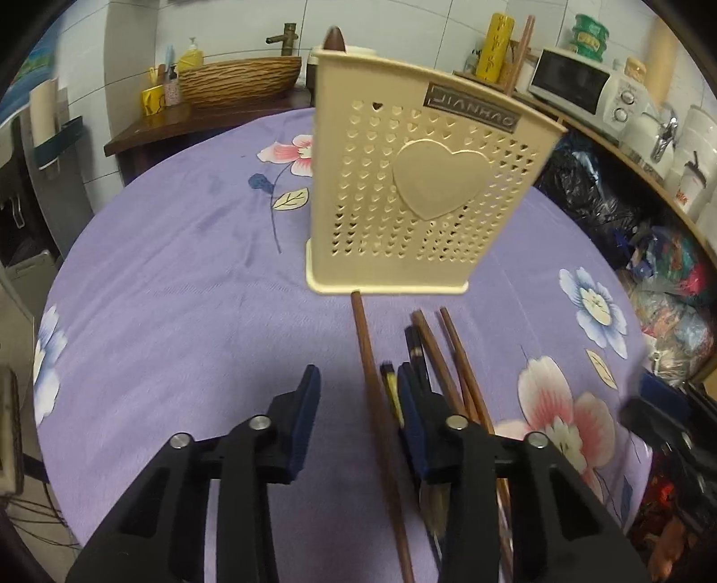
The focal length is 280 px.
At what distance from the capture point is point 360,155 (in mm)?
117

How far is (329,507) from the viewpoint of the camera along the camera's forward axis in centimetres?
11.1

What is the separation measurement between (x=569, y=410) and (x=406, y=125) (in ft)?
0.77

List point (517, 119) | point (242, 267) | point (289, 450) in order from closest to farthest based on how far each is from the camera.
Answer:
point (289, 450), point (517, 119), point (242, 267)

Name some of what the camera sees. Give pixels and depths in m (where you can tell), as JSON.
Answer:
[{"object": "cream perforated utensil holder", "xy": [416, 189], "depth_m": 0.135}, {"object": "microwave", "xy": [578, 85]}, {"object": "purple floral cloth", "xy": [179, 268], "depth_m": 0.186}, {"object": "wicker basin", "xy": [237, 80], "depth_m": 0.475}]

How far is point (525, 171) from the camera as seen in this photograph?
128 mm

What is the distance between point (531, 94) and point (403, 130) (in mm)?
1087

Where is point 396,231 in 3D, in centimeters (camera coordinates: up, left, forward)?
(4.2, -2.3, 16.2)

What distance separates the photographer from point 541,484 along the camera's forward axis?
0.05 metres

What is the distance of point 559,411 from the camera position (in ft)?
0.53

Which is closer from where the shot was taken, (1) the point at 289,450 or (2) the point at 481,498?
(2) the point at 481,498

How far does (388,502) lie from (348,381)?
76mm

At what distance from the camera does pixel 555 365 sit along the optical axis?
0.618 ft

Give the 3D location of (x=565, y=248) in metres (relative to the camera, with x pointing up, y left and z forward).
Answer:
(0.078, -0.304, 0.315)

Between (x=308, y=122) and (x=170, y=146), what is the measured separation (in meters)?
0.53

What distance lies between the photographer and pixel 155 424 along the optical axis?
0.12 metres

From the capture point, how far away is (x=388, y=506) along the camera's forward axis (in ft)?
0.38

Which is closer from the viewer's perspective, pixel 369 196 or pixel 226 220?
pixel 369 196
